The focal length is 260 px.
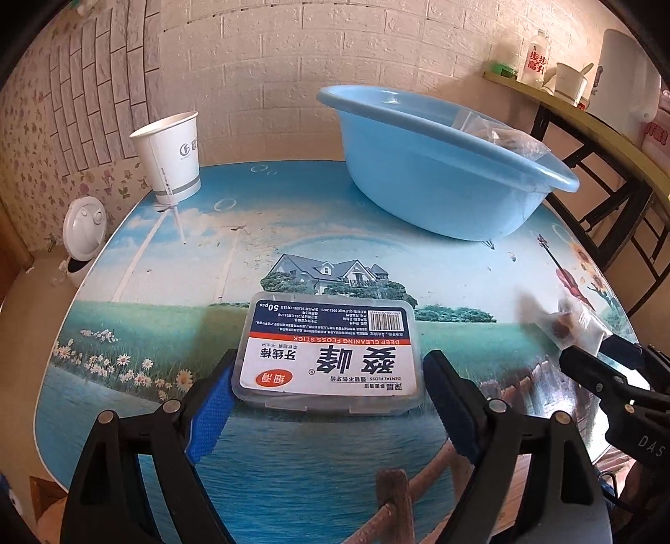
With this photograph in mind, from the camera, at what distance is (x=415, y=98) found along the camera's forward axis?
26.1cm

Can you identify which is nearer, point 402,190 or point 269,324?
point 269,324

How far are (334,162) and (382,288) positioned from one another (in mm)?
198

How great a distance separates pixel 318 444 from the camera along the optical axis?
0.321ft

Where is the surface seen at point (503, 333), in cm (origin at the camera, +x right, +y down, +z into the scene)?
(11.2, 3.3, 14.2)

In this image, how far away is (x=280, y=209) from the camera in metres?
0.212

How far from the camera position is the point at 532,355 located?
131mm

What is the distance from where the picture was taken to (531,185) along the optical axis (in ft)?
0.399

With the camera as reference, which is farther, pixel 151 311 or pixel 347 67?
pixel 347 67

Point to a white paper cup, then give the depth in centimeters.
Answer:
[170, 157], 18.1 centimeters

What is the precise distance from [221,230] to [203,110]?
2.020 feet

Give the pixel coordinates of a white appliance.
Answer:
[84, 234]

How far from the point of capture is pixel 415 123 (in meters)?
0.112

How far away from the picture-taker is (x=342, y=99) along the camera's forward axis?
13.5 centimetres

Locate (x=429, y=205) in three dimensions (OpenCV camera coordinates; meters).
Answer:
(0.068, -0.056, 0.170)

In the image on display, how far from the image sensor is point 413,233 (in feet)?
0.662

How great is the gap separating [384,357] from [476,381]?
65mm

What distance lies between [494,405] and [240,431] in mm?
104

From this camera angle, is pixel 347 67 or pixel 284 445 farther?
pixel 347 67

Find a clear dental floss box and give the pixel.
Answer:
(329, 350)
